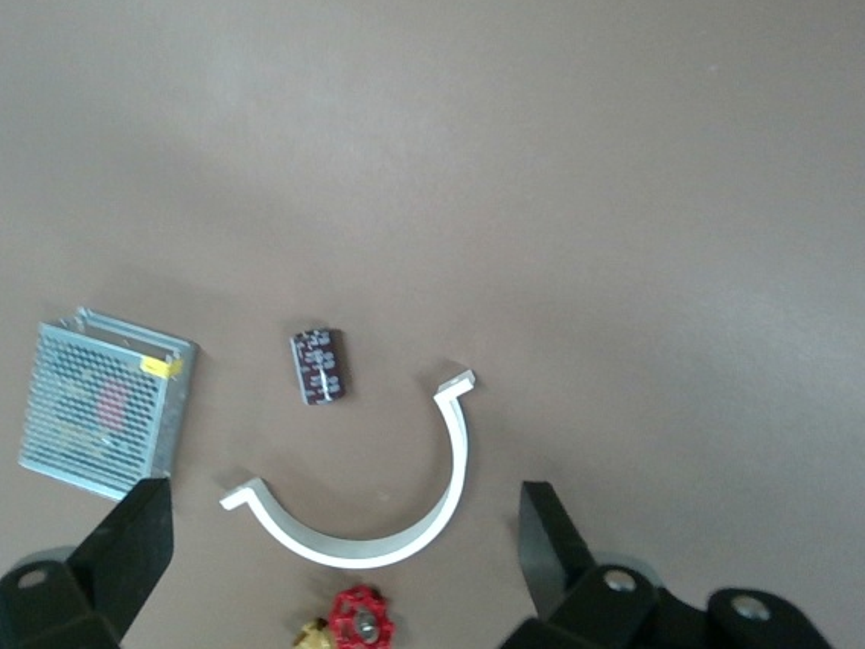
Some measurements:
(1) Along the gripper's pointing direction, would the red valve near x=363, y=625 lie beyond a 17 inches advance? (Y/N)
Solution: N
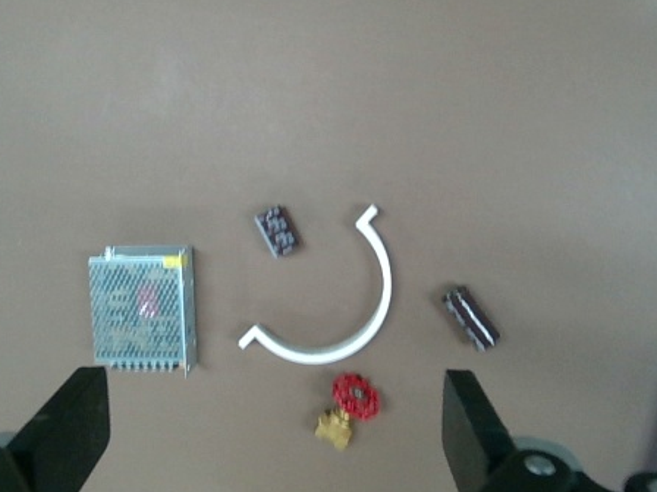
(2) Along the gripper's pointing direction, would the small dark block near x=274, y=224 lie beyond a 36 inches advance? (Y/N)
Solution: N
